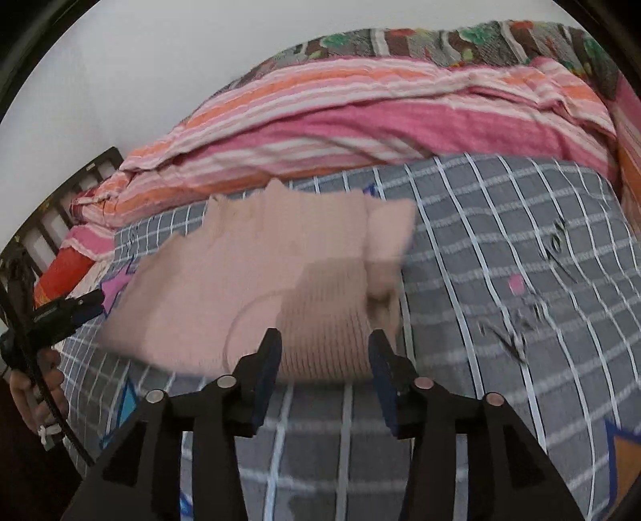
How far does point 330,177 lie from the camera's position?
12.85 inches

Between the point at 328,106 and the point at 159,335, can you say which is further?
the point at 328,106

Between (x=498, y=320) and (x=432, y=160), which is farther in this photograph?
(x=432, y=160)

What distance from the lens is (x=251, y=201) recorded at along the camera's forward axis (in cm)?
35.5

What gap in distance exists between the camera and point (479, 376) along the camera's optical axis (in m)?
0.126

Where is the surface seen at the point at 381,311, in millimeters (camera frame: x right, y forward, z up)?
(43, 183, -29)

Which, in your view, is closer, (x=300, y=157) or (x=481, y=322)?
(x=481, y=322)

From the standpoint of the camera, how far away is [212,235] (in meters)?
0.337

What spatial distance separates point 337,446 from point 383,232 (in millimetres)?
200

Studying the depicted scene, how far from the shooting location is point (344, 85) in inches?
10.80

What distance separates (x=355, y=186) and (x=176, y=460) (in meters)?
0.321

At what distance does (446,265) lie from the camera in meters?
0.207

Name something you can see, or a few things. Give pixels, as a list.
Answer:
- dark slatted headboard [52, 216]

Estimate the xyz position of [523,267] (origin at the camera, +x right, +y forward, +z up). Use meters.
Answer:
(0.188, 0.180, 0.006)

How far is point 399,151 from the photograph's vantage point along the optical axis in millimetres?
297

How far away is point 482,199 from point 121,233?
727 mm

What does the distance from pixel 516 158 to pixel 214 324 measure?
38.8 centimetres

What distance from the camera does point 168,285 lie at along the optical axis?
242 millimetres
